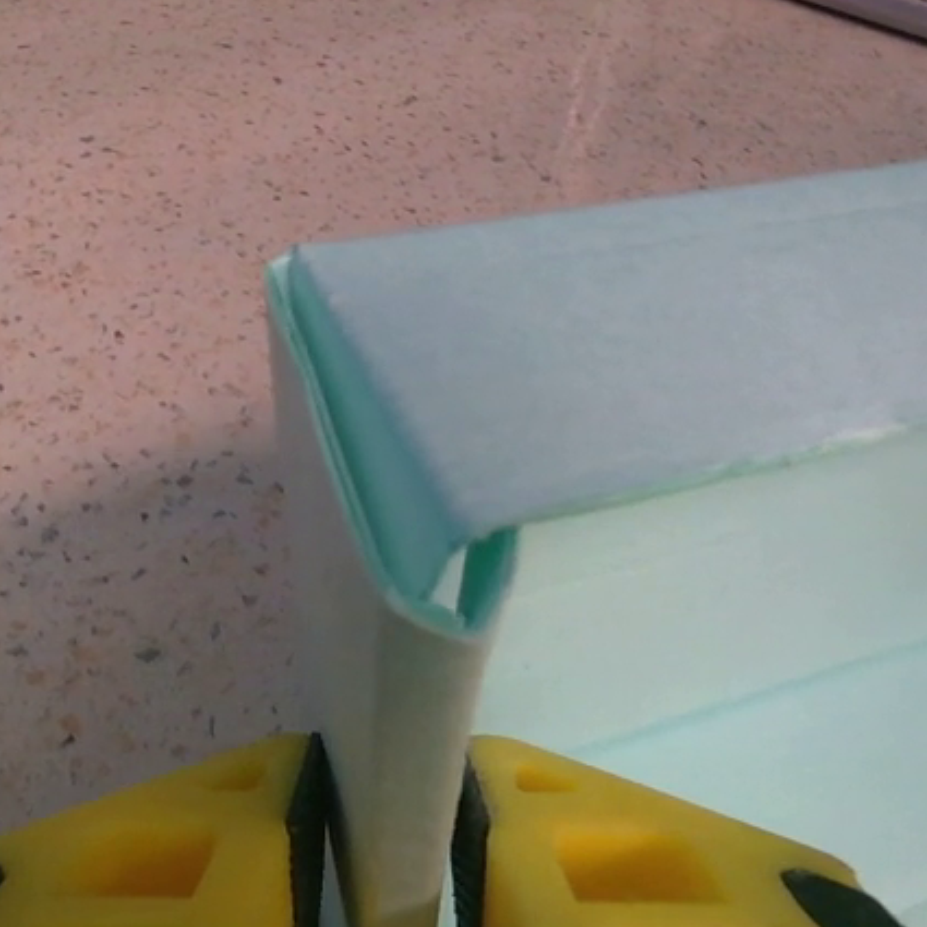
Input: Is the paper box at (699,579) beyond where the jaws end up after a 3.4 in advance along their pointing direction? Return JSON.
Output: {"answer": false}
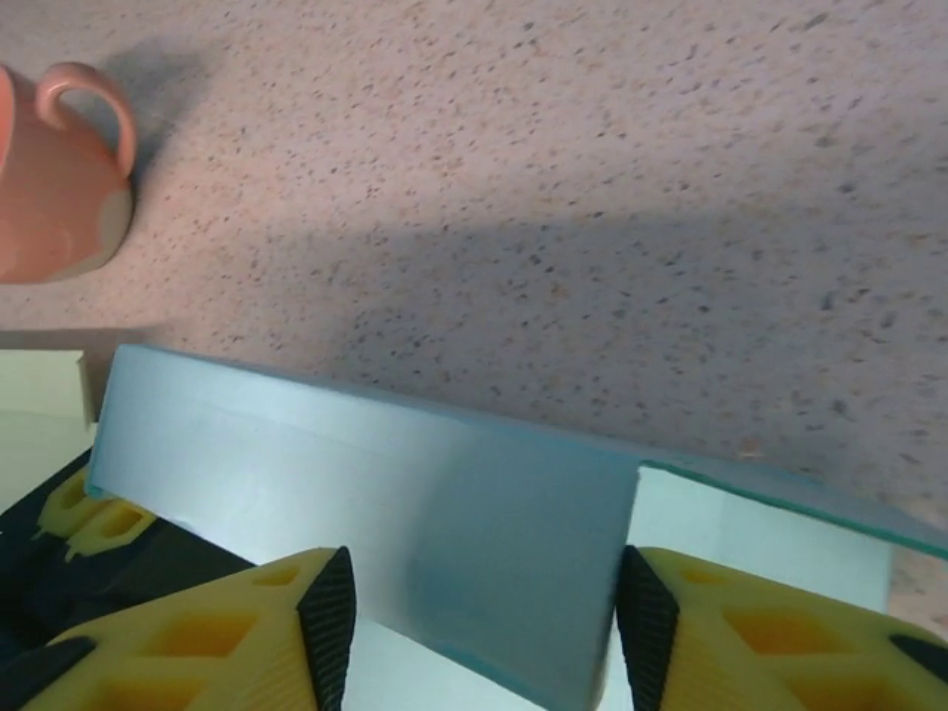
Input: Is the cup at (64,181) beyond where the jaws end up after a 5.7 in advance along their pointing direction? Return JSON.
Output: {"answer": true}
